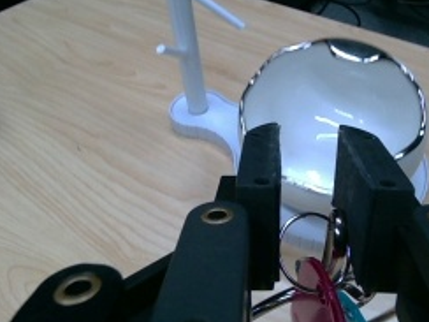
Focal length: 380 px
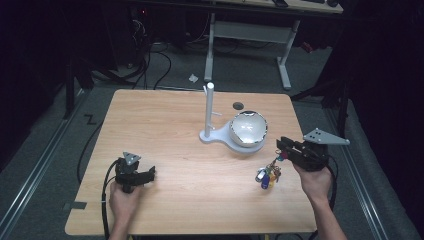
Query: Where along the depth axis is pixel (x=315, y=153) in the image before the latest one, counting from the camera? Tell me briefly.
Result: Somewhere near 28.4 cm.
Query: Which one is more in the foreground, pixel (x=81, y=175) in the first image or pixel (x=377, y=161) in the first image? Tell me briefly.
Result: Closer: pixel (x=377, y=161) in the first image
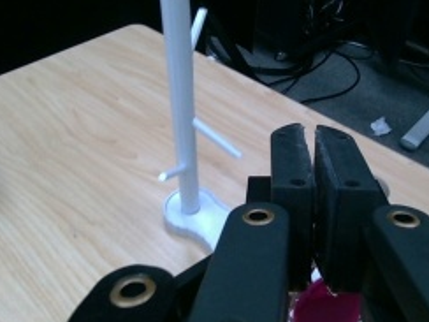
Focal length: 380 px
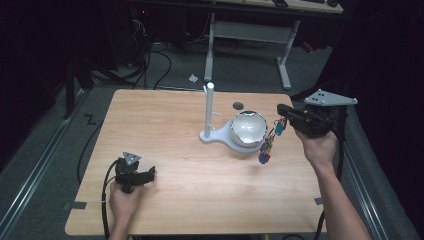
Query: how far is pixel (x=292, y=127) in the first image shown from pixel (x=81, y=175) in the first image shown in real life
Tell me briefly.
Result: ~19.8 cm
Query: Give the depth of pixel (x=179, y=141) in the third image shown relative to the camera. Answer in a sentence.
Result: The camera is 35.3 cm from pixel (x=179, y=141) in the third image shown.
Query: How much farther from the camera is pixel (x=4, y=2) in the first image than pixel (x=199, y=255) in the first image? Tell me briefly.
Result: 106.2 cm more distance.
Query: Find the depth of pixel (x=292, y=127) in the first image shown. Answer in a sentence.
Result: I'd say 30.3 cm.
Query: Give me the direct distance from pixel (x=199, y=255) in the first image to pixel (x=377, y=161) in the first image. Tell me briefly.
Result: 4.7 cm
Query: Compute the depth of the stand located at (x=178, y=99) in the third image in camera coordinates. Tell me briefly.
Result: 31.9 cm.
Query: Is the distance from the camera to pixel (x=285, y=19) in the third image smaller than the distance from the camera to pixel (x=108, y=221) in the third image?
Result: nope
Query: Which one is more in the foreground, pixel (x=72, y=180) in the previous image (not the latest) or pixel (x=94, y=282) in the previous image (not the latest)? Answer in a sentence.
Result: Pixel (x=94, y=282) in the previous image (not the latest) is nearer.
